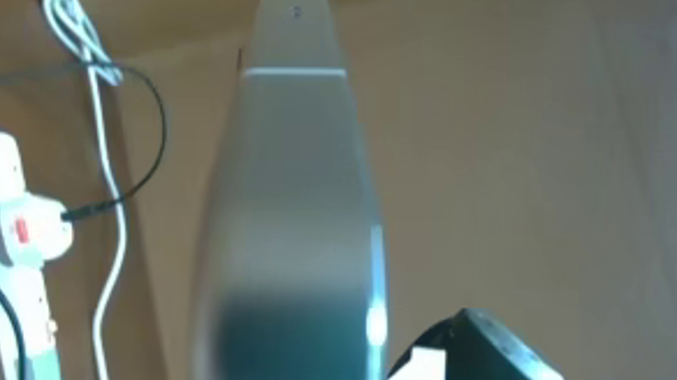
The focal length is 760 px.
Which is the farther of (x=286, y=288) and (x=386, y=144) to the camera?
(x=386, y=144)

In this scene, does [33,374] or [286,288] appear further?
[33,374]

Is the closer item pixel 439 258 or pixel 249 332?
pixel 249 332

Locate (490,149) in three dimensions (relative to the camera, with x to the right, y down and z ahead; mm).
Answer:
(187, -50, 956)

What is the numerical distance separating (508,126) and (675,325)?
31.3cm

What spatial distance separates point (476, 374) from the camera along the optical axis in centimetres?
28.7

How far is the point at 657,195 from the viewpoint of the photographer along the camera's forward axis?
3.090ft

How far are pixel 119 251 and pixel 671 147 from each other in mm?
670

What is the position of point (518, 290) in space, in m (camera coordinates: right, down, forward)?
(0.220, 0.125, 0.941)

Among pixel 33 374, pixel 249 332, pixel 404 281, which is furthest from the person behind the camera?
pixel 404 281

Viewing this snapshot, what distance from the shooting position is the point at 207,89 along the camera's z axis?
987 millimetres

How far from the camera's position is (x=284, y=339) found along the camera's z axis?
5.1cm

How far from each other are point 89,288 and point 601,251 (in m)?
0.606

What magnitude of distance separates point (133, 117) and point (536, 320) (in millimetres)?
575

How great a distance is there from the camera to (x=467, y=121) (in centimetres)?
96.0

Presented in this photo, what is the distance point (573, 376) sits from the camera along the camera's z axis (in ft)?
3.057

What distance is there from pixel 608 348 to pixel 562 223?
0.531 feet

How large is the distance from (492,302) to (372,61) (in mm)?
339

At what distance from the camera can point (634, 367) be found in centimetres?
93.2

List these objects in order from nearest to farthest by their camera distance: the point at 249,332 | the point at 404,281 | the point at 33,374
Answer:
the point at 249,332
the point at 33,374
the point at 404,281

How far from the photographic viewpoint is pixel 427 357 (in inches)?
8.53

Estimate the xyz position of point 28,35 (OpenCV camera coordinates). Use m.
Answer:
(-0.307, -0.153, 0.727)

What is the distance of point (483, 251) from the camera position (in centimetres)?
94.6
